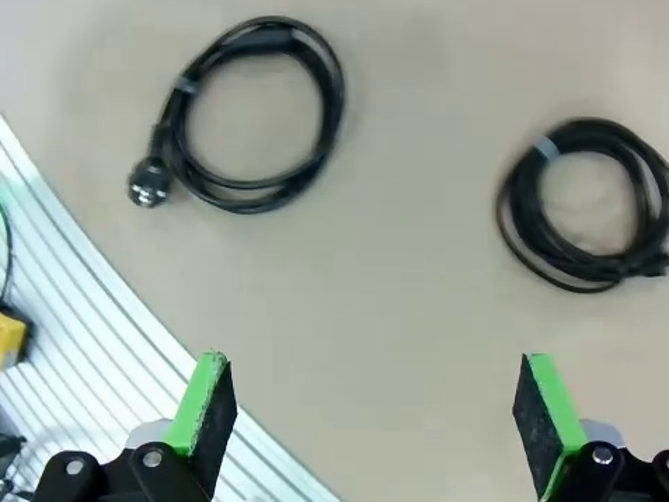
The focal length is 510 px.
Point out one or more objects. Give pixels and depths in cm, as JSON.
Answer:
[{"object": "power-plug coil", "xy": [246, 117], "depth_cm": 40.3}]

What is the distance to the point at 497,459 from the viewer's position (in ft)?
1.191

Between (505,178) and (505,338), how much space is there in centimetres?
12.0

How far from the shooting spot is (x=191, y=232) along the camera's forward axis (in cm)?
41.2

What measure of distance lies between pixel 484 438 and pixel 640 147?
0.820 ft

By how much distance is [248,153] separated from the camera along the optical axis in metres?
0.402

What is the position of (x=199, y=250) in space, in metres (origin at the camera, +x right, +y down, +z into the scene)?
(-0.111, 0.000, 0.410)

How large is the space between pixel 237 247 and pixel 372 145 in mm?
134

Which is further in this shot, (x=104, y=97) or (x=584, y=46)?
(x=104, y=97)

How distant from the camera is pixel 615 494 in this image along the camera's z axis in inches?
3.41

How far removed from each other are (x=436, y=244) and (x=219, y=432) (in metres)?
0.276

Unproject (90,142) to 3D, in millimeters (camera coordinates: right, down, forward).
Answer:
(-230, -100, 434)

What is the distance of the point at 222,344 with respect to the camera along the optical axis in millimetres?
407

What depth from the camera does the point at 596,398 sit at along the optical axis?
34.8 centimetres

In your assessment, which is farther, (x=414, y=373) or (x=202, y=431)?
(x=414, y=373)

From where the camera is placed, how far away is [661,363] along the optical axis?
13.28 inches

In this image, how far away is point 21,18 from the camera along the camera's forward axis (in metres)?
0.459
